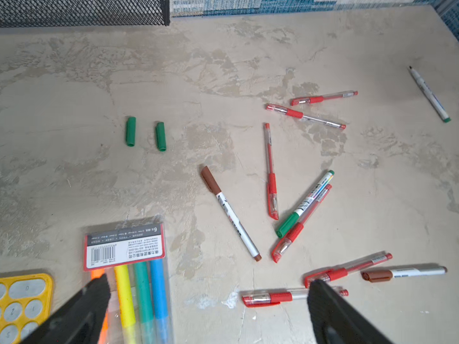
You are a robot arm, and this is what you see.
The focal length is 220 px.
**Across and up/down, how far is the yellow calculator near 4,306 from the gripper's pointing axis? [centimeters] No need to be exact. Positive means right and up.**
(-22, -14)

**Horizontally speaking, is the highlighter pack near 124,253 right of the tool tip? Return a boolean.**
false

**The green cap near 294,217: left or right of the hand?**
right

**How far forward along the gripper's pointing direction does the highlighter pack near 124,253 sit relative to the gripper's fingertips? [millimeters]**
124

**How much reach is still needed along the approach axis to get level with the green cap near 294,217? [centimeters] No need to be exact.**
19

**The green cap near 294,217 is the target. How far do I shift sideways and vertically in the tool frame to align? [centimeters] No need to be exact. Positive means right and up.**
(12, -11)

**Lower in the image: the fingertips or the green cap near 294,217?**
the fingertips

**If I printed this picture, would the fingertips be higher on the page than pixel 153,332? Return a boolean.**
true

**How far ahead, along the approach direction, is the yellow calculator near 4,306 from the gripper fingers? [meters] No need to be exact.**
0.08

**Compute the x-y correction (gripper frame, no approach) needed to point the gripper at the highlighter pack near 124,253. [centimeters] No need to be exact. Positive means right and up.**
(-10, -11)

